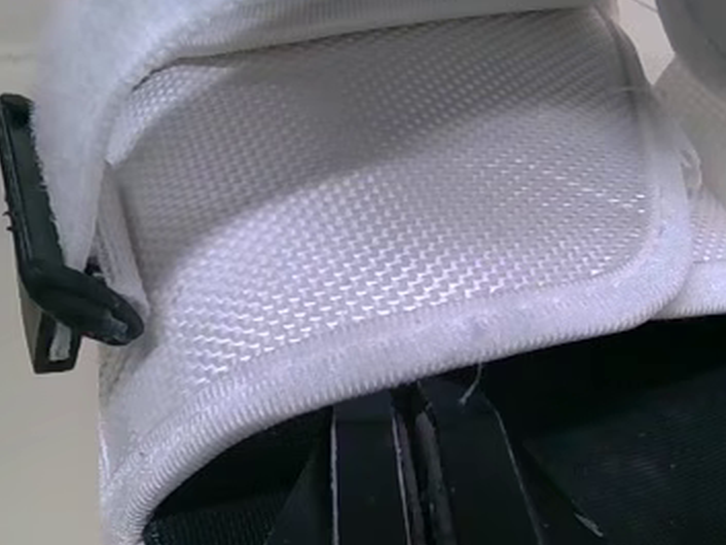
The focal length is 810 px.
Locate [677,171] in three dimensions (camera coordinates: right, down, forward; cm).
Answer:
(3.9, -1.2, 10.2)

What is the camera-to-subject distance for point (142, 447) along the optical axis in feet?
0.27

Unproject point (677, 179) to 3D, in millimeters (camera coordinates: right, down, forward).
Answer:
(39, -11, 101)

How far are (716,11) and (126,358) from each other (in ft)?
0.28

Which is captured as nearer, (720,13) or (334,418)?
(334,418)

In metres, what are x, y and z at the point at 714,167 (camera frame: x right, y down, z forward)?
(0.052, -0.015, 0.122)

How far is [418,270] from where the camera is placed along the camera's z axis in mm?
84

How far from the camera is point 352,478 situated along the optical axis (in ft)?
0.23

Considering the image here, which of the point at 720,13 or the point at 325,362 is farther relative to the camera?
the point at 720,13

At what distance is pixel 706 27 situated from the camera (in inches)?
4.36

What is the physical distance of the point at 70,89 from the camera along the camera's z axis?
93 millimetres

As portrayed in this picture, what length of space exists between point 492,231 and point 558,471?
1.17 inches

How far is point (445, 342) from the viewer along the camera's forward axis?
79mm

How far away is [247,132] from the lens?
0.10 metres

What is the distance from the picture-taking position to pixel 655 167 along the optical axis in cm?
10.2

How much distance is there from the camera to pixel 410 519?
6.6 cm

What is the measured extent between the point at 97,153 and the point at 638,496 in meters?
0.07

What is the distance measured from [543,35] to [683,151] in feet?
0.08

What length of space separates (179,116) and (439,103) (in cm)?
3.2

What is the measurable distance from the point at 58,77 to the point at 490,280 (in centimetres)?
5.5
